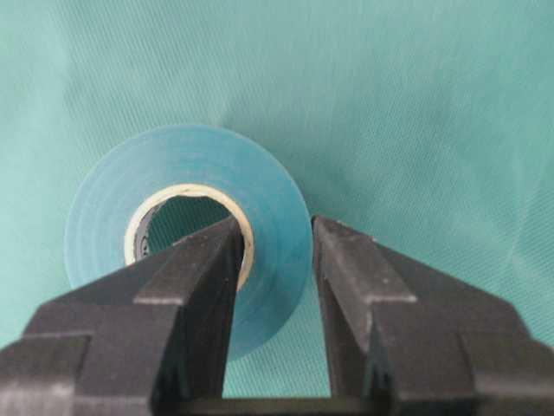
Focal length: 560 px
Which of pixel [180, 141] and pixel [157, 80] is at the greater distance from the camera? Pixel [157, 80]
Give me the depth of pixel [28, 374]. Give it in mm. 79 millimeters
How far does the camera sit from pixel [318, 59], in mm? 193 millimeters
